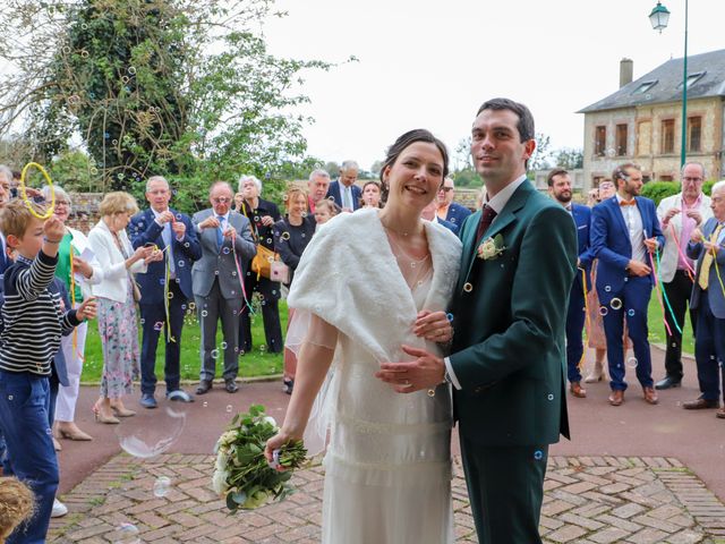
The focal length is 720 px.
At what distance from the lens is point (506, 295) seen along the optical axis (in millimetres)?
2730

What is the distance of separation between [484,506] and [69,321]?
3.13 metres

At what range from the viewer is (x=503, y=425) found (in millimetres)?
2742

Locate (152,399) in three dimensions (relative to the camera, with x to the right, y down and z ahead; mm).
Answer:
(-2255, 1367, 7691)

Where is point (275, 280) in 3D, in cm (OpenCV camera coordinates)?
(-113, 11, 938)

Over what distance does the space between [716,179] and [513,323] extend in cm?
4167

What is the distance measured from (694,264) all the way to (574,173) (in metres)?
47.0

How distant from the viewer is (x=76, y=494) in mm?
5219

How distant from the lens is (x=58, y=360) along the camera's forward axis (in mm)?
5090

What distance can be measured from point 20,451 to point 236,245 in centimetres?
453

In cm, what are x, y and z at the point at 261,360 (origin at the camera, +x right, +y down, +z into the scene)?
(-137, 120, 968)

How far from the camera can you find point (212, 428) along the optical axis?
22.4ft

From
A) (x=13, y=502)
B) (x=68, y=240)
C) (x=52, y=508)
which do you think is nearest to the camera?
(x=13, y=502)

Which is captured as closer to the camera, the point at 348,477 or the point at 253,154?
the point at 348,477

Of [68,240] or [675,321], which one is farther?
[675,321]

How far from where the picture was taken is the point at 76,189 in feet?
46.7

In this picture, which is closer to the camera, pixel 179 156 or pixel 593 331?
pixel 593 331

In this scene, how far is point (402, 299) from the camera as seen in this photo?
2844mm

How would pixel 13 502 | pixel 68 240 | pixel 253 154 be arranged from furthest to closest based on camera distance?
pixel 253 154
pixel 68 240
pixel 13 502

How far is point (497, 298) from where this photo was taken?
273 centimetres

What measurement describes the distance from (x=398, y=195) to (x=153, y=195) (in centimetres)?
529

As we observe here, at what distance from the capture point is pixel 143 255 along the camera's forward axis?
7.08 m

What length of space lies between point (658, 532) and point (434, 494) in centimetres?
229
